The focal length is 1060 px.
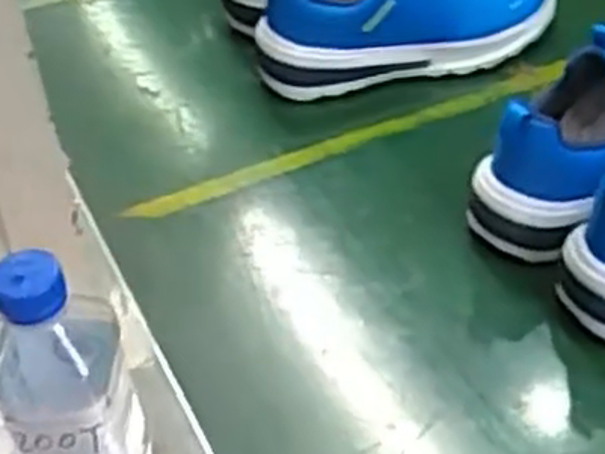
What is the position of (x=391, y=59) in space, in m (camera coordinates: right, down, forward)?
(0.071, -0.134, 0.844)

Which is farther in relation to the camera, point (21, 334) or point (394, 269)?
point (394, 269)

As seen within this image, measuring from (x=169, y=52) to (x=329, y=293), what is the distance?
44.5cm

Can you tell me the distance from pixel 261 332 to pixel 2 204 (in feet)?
0.681

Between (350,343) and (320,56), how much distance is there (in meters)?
0.266

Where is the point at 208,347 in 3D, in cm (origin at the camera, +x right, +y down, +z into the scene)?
(-5.9, 7.6, 66.7)

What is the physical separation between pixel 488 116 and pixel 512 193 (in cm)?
14.3

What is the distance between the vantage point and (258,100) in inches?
38.74

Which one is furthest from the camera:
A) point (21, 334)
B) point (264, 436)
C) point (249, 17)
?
point (249, 17)

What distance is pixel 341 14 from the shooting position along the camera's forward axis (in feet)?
2.674

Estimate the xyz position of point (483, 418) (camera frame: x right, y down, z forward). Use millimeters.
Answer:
(105, 111, 612)

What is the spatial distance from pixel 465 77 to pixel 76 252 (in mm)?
413

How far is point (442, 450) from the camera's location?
59.9 cm

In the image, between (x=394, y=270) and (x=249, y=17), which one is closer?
(x=394, y=270)

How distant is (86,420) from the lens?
0.487m

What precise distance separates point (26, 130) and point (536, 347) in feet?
1.089

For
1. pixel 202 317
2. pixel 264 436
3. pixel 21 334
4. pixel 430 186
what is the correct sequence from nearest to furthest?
pixel 21 334
pixel 264 436
pixel 202 317
pixel 430 186

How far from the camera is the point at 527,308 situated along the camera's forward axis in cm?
67.2

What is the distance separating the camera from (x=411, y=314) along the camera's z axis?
26.58 inches

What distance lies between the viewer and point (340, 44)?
0.829 meters

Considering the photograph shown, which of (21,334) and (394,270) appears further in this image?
(394,270)

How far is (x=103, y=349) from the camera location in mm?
519

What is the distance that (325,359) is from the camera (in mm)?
649
